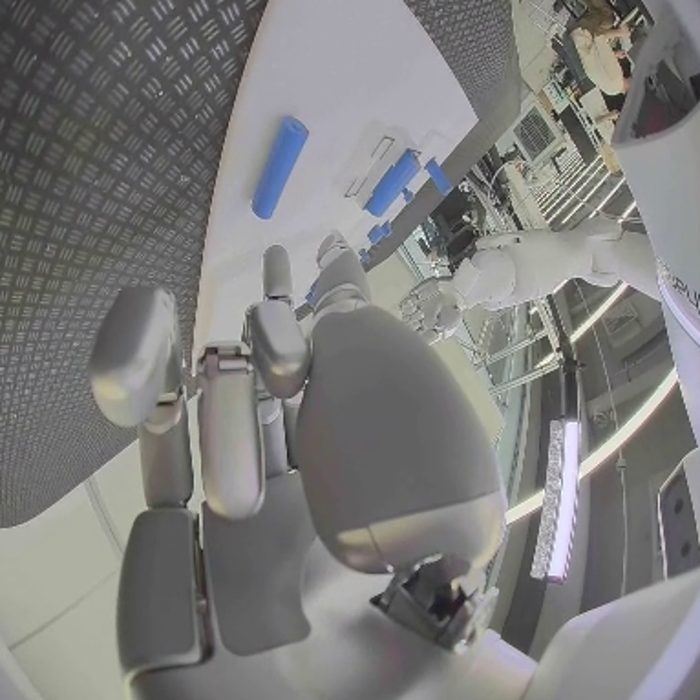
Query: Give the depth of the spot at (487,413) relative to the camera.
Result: Roughly 1.285 meters from the viewpoint.
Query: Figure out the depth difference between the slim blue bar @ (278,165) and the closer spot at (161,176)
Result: 0.027 meters more distance.
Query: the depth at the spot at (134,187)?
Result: 0.070 meters from the camera.
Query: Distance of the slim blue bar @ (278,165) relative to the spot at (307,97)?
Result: Roughly 0.033 meters.
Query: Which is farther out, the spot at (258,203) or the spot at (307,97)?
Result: The spot at (258,203) is further away.
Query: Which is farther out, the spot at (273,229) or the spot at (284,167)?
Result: The more distant is the spot at (273,229).
